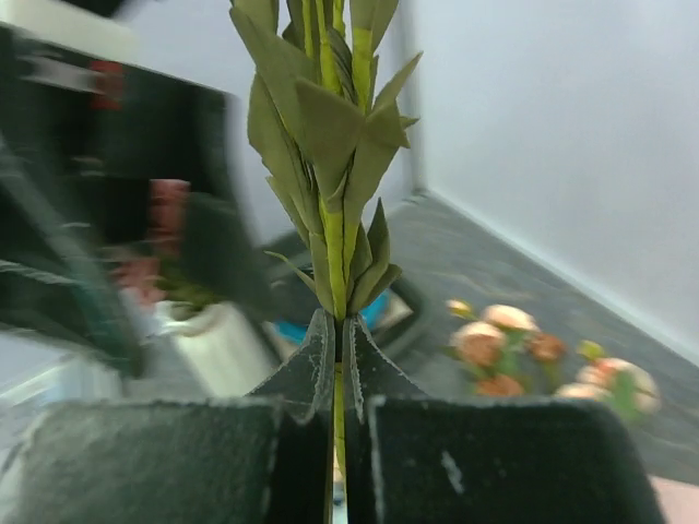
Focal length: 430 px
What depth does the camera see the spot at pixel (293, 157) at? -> The estimated depth of the spot at pixel (293, 157) from the camera is 117 millimeters.
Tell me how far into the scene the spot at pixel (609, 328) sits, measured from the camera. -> The z-distance from the camera to the spot at pixel (609, 328) is 629 millimeters.
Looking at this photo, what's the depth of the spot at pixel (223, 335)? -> The distance between the camera and the spot at pixel (223, 335) comes out to 486 millimeters.
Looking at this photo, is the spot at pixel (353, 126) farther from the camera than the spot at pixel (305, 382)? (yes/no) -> yes
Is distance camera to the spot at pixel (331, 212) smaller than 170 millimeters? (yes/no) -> yes
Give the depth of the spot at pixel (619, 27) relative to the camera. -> The spot at pixel (619, 27) lies at roughly 484 millimeters from the camera.
